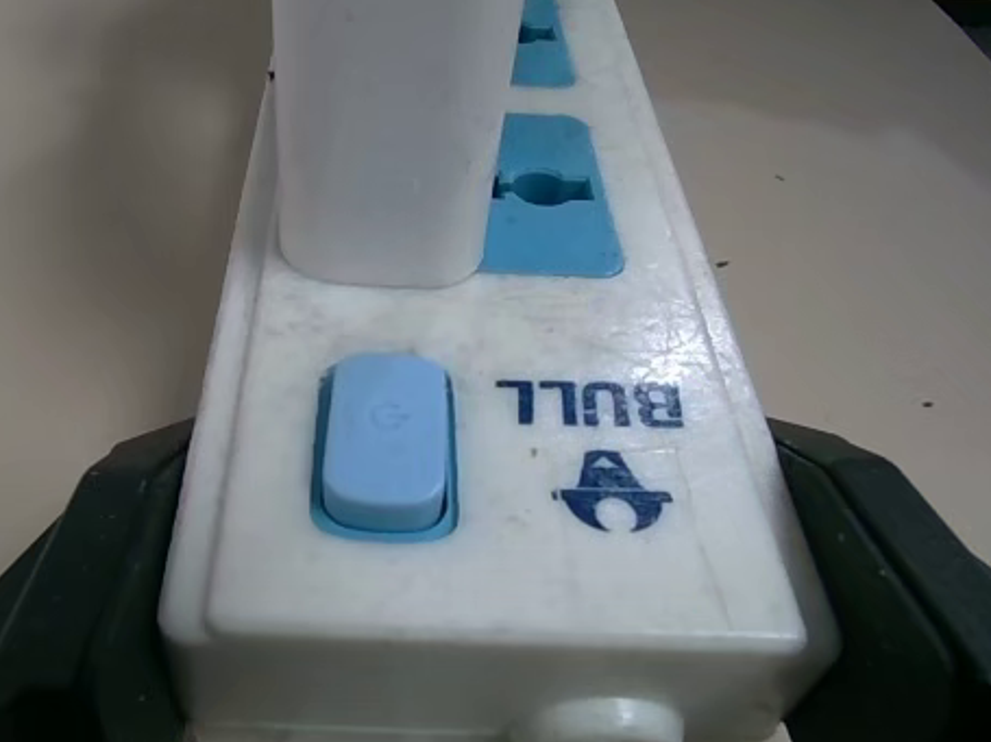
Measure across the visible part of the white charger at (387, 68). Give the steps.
Actual span ≈ 2.3 cm
Opposite edges: (273, 68), (510, 68)
Apparent span = 510 − 273 = 237 px
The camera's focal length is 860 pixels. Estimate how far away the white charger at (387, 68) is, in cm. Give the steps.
Distance = focal length × actual span ÷ apparent span = 860 × 2.3 ÷ 237 = 8.3 cm
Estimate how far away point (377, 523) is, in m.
0.074
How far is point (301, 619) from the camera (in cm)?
6.8
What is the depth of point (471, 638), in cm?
6.9
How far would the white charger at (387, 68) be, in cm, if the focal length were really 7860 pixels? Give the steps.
Distance = focal length × actual span ÷ apparent span = 7860 × 2.3 ÷ 237 = 76.3 cm
